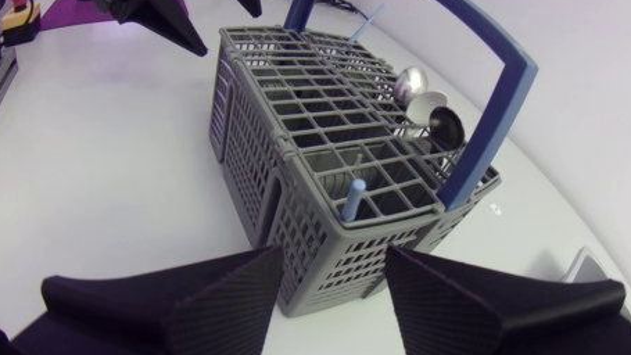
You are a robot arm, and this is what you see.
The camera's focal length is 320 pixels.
The 3D distance between the spot at pixel x=461, y=228 and the basket at x=322, y=157 comes to 24.8 cm.
Taking depth into account, the spot at pixel x=552, y=43 and the spot at pixel x=307, y=201 are 63.6 cm apart.
The range from the camera to the basket at x=322, y=157 is 16.1 cm.
The scene depth at the spot at pixel x=461, y=228 is 33.4 cm.
The spot at pixel x=76, y=83 has a depth from the camera of 31.5 cm.
